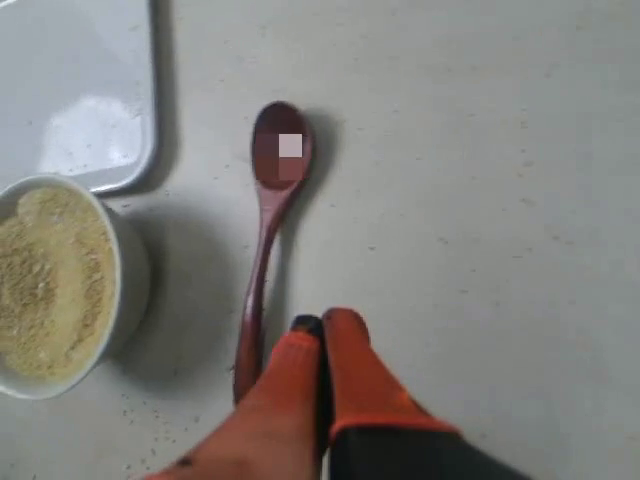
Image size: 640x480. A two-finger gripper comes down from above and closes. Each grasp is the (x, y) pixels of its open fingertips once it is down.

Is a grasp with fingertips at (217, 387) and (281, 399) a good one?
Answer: No

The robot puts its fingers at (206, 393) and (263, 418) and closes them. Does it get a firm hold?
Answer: No

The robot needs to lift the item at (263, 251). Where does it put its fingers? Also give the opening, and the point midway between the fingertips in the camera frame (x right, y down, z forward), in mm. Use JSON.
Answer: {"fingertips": [[236, 252], [299, 260]], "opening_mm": 41, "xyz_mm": [-30, 21, 280]}

